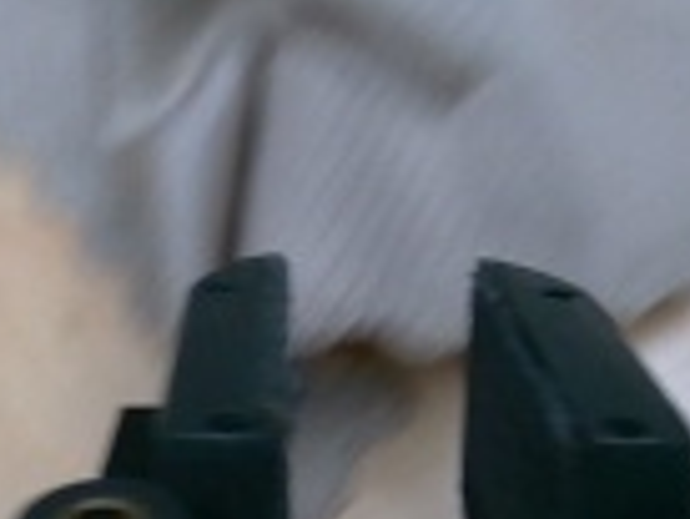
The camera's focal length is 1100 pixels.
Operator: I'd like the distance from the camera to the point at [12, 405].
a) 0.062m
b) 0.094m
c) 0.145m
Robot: c
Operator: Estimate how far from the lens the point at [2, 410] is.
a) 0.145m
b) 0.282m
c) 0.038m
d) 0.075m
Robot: a
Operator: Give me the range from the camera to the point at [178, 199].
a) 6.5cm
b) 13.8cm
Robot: b
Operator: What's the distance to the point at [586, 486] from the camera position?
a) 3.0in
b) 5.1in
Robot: a
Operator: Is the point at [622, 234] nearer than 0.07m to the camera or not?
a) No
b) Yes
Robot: a
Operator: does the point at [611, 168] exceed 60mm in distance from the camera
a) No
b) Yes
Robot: b
